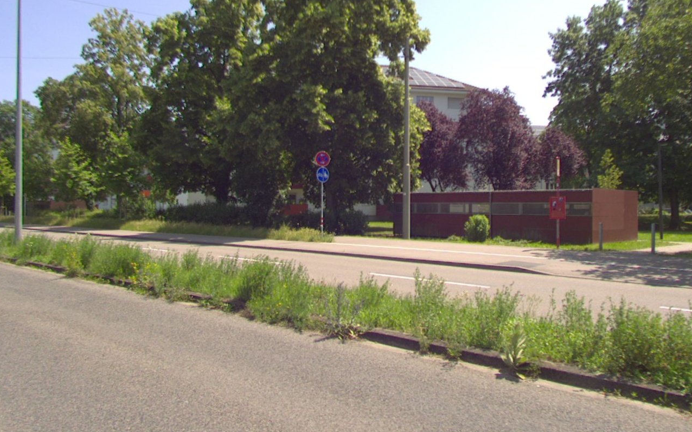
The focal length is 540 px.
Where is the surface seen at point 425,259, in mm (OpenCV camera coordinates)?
(2340, 1224, 15653)

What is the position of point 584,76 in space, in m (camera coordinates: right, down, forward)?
(22.28, -12.60, 48.95)

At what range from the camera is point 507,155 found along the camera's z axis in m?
35.1

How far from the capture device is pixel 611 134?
1798 inches

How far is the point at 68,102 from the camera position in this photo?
43.9m

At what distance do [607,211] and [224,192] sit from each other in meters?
27.0

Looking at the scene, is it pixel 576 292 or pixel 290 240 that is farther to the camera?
pixel 290 240

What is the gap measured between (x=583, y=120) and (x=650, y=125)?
644 cm

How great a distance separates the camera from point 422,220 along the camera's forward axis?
91.4 feet

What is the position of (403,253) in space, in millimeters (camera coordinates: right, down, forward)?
(1870, 1191, 17560)

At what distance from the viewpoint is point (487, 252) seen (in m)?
17.5

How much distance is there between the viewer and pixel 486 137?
36.4 metres

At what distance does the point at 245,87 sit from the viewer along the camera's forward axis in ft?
89.6

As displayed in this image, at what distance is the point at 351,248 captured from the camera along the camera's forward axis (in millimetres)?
19972

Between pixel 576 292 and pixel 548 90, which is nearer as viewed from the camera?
pixel 576 292

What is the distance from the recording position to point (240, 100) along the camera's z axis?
29.1 m

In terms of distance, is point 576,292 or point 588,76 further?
point 588,76

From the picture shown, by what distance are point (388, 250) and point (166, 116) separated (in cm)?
2495

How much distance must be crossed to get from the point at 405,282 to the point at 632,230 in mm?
17350

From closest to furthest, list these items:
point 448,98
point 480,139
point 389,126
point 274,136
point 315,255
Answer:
point 315,255
point 274,136
point 389,126
point 480,139
point 448,98

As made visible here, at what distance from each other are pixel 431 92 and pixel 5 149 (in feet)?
157

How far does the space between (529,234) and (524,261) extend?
8820 millimetres

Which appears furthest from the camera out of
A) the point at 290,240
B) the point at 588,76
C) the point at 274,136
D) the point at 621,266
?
the point at 588,76
